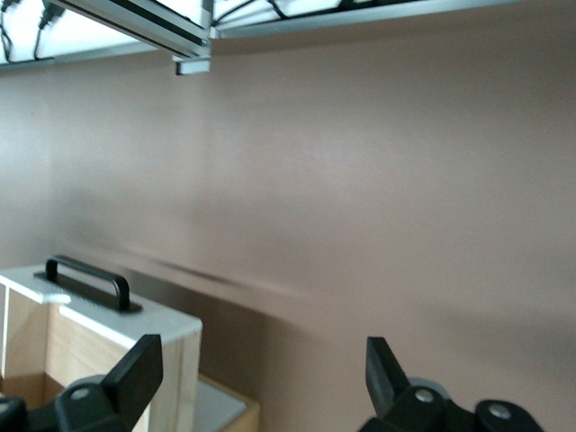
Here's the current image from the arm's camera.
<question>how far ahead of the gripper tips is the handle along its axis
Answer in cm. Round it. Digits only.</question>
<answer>23</answer>
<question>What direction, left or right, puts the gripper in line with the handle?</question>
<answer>left</answer>
